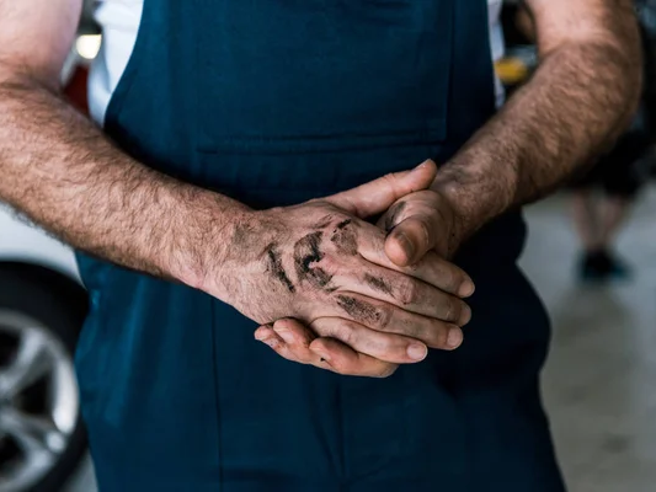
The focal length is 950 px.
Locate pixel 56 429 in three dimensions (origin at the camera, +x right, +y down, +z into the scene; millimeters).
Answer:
(-737, 499, 2576)

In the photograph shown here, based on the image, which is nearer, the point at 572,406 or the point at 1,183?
the point at 1,183

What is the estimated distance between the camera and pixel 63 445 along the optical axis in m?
2.58

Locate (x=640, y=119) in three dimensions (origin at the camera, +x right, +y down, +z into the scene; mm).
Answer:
(1467, -592, 4462)

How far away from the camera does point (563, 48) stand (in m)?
1.20

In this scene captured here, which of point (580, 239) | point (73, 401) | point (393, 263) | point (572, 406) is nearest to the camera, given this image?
point (393, 263)

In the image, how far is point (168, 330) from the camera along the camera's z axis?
110 centimetres

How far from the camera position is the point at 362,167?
108 cm

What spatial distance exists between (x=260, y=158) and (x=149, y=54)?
0.17 metres

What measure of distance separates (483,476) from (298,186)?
1.36 feet

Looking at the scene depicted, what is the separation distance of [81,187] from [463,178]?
410 millimetres

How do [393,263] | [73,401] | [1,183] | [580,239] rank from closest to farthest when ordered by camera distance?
[393,263] < [1,183] < [73,401] < [580,239]

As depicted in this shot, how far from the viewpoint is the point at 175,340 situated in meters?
1.09

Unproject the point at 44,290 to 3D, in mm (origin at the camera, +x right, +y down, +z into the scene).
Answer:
(-744, 118, 2498)

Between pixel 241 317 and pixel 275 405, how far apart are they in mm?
108

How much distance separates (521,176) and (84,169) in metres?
0.49

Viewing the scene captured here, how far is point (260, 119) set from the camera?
105 cm

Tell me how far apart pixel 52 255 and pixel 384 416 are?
1.64 metres

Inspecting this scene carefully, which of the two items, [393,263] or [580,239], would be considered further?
[580,239]

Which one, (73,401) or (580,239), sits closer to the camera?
(73,401)

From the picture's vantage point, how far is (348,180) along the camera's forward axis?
1076 millimetres

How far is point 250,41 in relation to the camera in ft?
3.42

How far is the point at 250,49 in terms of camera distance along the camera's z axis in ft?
3.42
